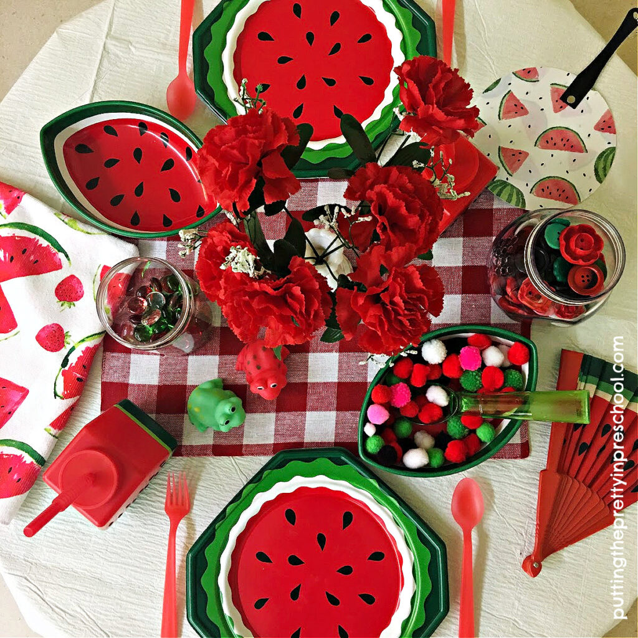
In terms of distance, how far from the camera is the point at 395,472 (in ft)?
2.49

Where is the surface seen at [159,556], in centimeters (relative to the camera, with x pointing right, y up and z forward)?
(-26, -38, 84)

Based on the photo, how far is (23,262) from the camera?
0.85 m

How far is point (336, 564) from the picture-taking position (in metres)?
0.81

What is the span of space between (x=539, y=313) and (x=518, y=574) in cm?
41

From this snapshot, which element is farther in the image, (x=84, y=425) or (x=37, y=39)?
(x=37, y=39)

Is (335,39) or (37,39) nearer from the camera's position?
(335,39)

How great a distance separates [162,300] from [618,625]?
1266mm

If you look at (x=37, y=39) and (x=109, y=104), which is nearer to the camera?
(x=109, y=104)

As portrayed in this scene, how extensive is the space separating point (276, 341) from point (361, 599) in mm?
557

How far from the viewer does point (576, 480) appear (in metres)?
0.81

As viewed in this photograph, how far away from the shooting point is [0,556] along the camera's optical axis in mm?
833

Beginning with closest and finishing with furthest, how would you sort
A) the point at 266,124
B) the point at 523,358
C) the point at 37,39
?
1. the point at 266,124
2. the point at 523,358
3. the point at 37,39

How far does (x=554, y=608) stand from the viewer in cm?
80

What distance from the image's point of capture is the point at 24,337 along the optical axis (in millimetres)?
848

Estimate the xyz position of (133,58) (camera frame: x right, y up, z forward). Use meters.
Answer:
(-0.32, 0.45, 0.89)

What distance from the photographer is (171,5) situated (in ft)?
2.92

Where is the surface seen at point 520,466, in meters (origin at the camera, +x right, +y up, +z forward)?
(0.32, -0.23, 0.82)

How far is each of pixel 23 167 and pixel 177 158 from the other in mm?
267

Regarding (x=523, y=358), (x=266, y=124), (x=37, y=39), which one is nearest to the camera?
(x=266, y=124)

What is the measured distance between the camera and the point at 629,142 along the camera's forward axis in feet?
2.72

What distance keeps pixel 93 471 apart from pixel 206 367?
0.22m

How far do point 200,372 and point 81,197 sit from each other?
35 cm
